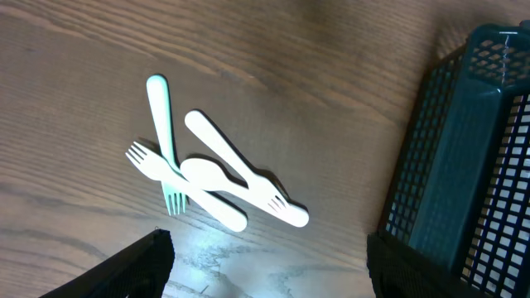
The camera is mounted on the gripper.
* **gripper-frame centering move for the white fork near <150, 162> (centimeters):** 13.0 left, then 7.3 down
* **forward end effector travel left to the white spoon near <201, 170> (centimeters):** 19.5
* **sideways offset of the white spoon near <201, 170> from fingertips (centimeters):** 7.5 left
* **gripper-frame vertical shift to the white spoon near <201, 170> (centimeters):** 8.6 down
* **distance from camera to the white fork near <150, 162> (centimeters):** 29.9
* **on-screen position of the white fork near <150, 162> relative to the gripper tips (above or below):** above
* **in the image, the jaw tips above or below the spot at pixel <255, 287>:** above
